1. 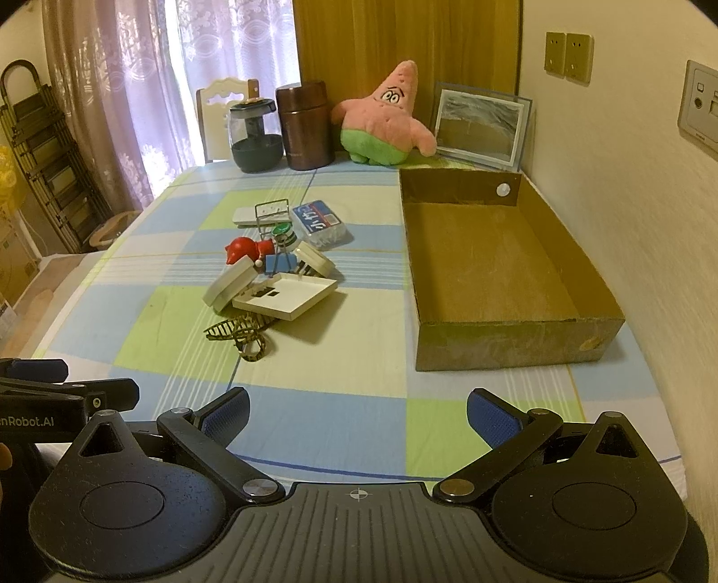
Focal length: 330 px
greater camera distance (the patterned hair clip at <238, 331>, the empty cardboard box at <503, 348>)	the patterned hair clip
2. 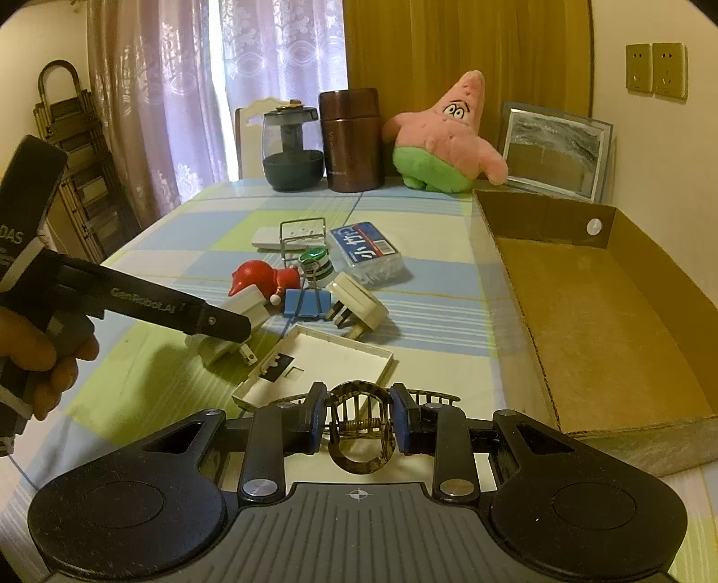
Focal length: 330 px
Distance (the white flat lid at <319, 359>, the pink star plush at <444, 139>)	41.6 cm
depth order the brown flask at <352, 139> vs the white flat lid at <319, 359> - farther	the brown flask
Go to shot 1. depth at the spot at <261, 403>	29.5 cm
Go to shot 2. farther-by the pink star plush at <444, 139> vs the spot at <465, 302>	17.5 cm
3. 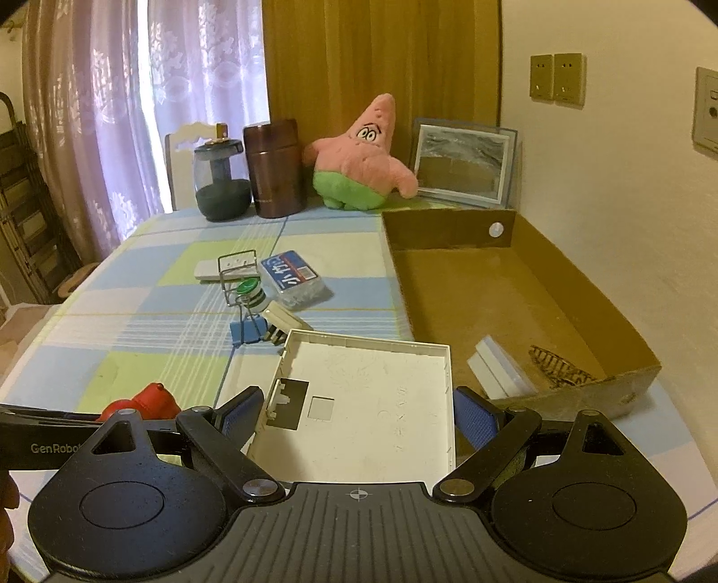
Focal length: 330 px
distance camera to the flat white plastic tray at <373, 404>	14.1 cm
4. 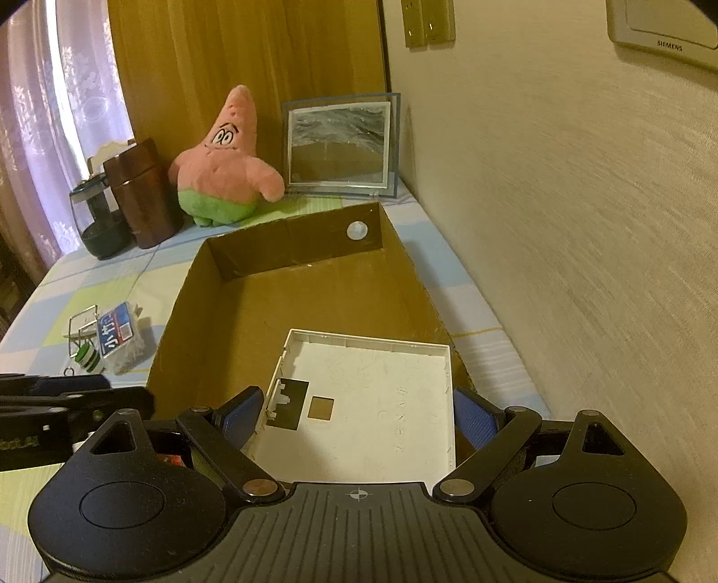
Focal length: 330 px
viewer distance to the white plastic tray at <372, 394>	14.5 cm
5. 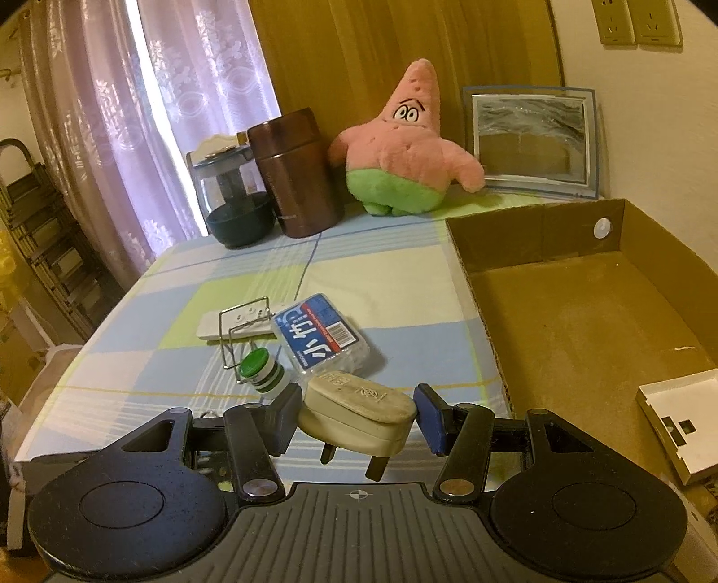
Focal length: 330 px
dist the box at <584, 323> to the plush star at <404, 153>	30.4 cm
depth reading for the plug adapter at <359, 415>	11.7 cm
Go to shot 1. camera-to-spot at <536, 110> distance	53.1 cm
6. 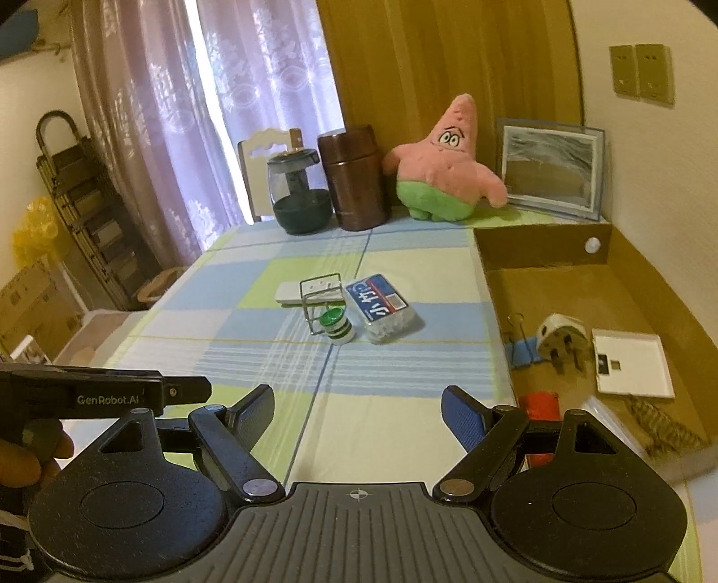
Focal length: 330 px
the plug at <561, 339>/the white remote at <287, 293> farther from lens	the white remote
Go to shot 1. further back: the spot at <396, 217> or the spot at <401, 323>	the spot at <396, 217>
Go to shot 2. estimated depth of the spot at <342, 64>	118.4 cm
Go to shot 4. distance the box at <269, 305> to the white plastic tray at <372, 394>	23.7 cm
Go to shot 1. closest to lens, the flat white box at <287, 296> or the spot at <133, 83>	the flat white box at <287, 296>
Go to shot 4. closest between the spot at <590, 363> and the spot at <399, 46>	the spot at <590, 363>
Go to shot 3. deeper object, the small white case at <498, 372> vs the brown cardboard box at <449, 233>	the brown cardboard box
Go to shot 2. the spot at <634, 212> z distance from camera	38.7 cm
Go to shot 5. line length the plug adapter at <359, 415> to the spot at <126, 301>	56.9 cm
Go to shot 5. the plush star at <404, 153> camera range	40.5 cm
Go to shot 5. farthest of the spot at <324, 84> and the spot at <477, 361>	the spot at <324, 84>
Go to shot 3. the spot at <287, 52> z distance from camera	52.3 cm
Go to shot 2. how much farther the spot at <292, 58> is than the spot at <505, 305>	95.0 cm
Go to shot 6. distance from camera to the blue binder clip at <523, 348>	28.9 cm
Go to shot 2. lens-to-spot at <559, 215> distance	36.2 cm
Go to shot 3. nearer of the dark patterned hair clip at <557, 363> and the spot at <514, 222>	the dark patterned hair clip at <557, 363>
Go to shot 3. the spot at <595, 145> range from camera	33.4 cm
